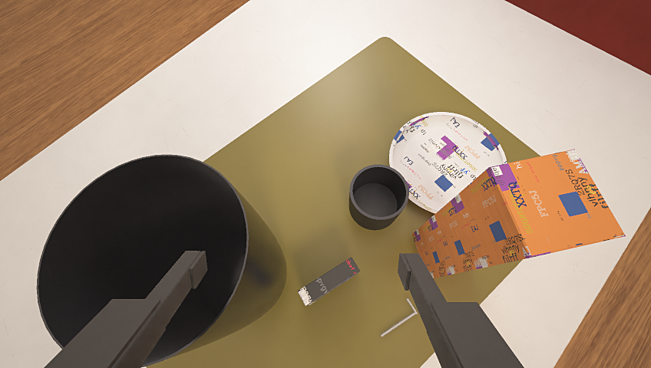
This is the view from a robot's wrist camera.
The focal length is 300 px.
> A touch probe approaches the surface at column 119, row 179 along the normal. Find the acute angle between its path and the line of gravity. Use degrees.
~90 degrees.
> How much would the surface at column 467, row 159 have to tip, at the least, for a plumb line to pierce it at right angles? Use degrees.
~0 degrees.
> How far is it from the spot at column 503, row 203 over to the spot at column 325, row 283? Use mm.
~181mm.
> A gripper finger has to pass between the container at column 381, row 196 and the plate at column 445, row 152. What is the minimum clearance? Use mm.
~6mm.
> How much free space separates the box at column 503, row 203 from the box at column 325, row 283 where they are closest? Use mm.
~73mm.
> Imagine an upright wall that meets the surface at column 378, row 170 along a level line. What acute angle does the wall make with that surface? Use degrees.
~2 degrees.
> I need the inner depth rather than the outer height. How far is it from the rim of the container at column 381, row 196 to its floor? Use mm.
~47mm.
